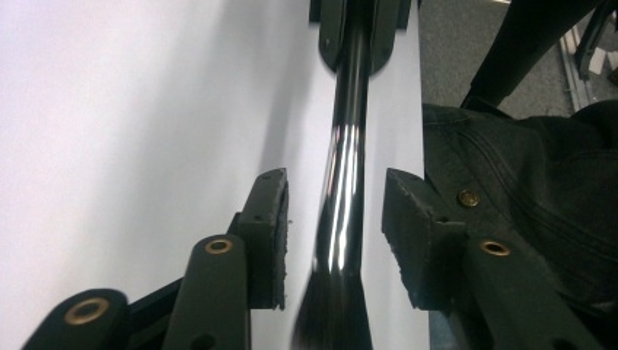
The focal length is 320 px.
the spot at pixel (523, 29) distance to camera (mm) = 371
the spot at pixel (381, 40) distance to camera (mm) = 103
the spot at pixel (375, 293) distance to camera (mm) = 176
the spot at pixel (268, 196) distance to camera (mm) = 88
